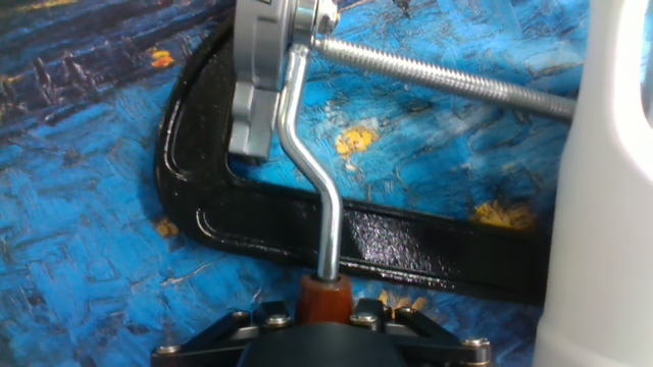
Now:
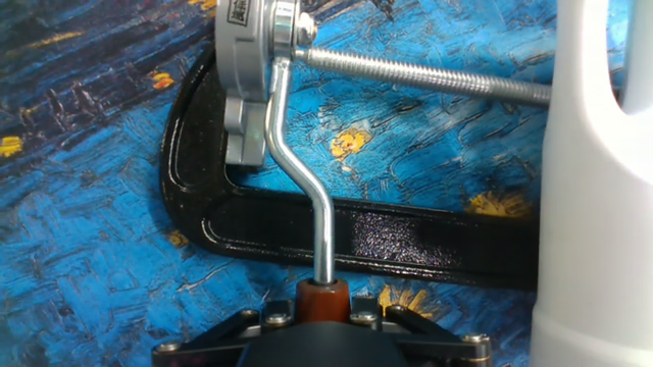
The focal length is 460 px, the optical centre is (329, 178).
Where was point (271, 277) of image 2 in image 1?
[264, 276]
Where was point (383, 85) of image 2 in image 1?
[395, 83]
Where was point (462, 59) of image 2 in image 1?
[478, 64]
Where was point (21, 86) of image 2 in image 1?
[6, 51]
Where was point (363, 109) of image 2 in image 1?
[373, 107]
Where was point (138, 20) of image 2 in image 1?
out of view
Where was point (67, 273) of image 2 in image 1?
[41, 259]
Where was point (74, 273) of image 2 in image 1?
[49, 259]
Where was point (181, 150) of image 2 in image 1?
[179, 134]
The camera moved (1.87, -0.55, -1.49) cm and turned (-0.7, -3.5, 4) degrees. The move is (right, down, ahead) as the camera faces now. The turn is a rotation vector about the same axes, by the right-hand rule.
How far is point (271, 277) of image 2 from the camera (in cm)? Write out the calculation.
Match in image 1: (264, 276)
Lens distortion: small
Without the rotation = (264, 276) rotated by (0.7, 3.5, -4) degrees = (299, 273)
Parallax in x = 299 - 271 = 28 px
Pixels from centre = 299 - 329 = -30 px
Depth = (focal length · move right - pixels from centre · move ahead) / parallax = (460 · 1.87 - (-30) · (-1.49)) / 28 = (860.2 - 44.7) / 28 = 815.5 / 28 = 29.1 cm
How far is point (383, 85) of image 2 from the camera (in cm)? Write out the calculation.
Match in image 1: (395, 83)
Lens distortion: small
Without the rotation = (395, 83) rotated by (0.7, 3.5, -4) degrees = (417, 71)
Parallax in x = 417 - 383 = 34 px
Pixels from centre = 417 - 329 = 88 px
Depth = (focal length · move right - pixels from centre · move ahead) / parallax = (460 · 1.87 - 88 · (-1.49)) / 34 = (860.2 - (-131.12)) / 34 = 991.32 / 34 = 29.2 cm
